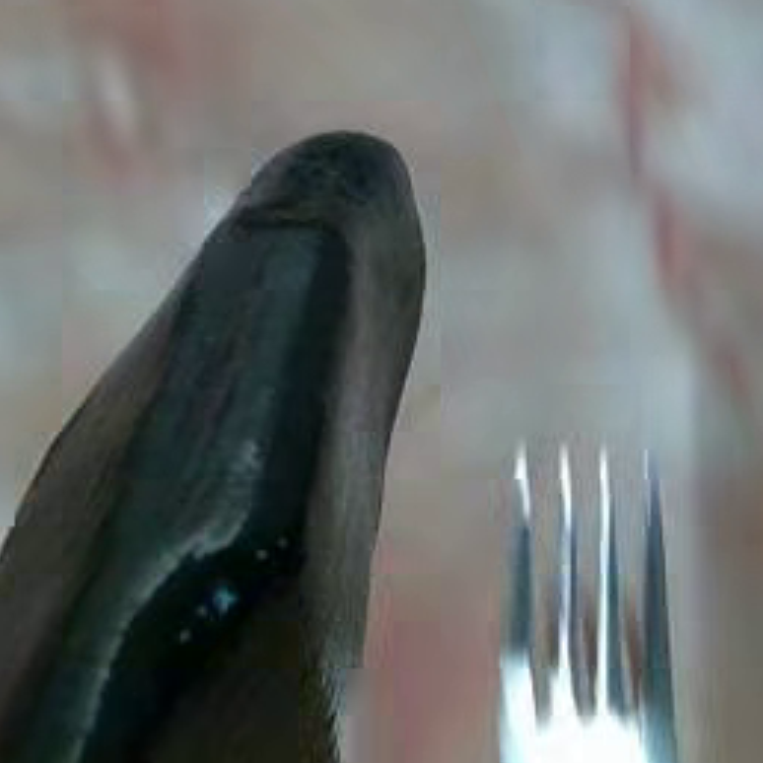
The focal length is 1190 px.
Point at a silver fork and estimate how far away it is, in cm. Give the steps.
Position in the image: (589, 758)
Opposite edges: (500, 685), (669, 675)
Span in pixels = √((669 - 500)² + (685 - 675)²) = 169 px
Actual span ≈ 2.4 cm
Distance from the camera = focal length · actual span / span in pixels = 1190 · 2.4 / 169 = 16.9 cm
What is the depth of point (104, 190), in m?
0.25
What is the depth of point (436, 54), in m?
0.29
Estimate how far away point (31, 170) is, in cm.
25.8
